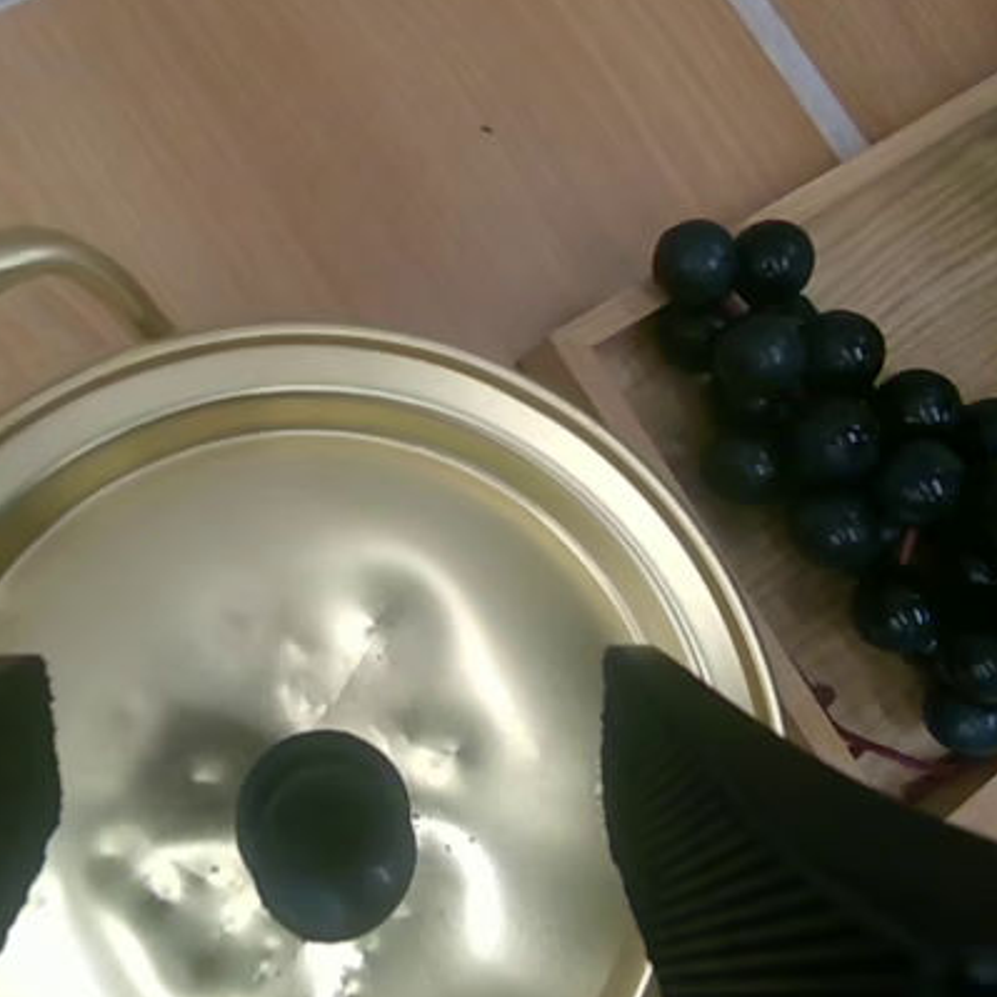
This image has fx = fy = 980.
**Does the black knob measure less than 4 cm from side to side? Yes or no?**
Yes.

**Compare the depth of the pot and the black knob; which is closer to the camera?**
The black knob.

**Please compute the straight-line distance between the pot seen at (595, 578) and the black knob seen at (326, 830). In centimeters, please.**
~7.3 cm.

